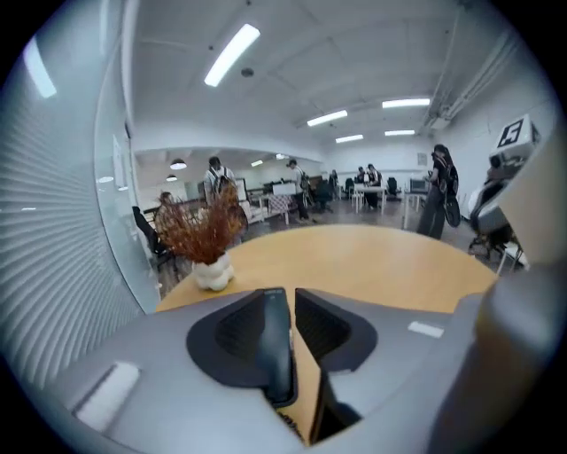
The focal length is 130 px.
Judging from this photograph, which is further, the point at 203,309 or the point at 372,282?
the point at 372,282

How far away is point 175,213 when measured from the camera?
237 mm

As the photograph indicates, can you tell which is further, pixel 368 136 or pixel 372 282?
pixel 368 136

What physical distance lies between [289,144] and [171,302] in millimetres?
5229

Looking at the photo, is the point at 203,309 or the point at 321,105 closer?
the point at 203,309

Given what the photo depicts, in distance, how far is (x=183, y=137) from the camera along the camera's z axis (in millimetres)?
2085

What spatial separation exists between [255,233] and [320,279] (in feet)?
9.09

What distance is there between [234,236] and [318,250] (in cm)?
30.1

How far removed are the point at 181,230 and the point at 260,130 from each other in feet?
13.96

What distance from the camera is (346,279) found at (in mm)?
303

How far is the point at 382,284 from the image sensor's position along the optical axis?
259mm

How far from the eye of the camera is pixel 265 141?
365.6 centimetres

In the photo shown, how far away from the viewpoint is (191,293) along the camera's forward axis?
305mm

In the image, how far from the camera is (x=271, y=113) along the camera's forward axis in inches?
135.68

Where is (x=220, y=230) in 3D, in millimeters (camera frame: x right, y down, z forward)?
(-134, 10, 278)

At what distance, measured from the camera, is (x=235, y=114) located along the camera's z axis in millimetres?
2757

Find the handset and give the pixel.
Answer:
(276,355)

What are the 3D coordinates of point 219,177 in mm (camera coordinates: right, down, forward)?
(-825, -637, 1640)
